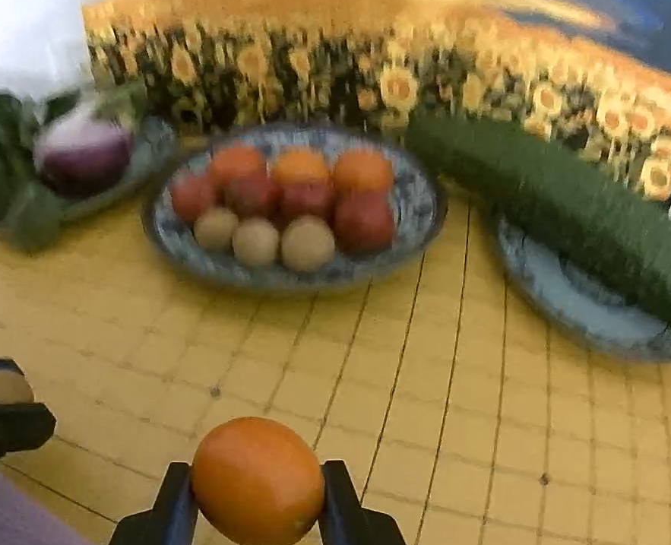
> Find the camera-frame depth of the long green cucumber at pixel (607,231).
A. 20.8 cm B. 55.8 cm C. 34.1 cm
A.
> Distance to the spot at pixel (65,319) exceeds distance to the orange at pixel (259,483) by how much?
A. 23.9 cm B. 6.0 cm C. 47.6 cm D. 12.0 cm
D.
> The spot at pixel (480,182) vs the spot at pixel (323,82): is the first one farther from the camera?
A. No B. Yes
A.
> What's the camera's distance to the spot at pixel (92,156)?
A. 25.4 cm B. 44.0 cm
A.
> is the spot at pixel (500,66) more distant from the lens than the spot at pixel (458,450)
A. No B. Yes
B.
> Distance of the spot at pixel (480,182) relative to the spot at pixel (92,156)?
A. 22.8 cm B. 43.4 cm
A.
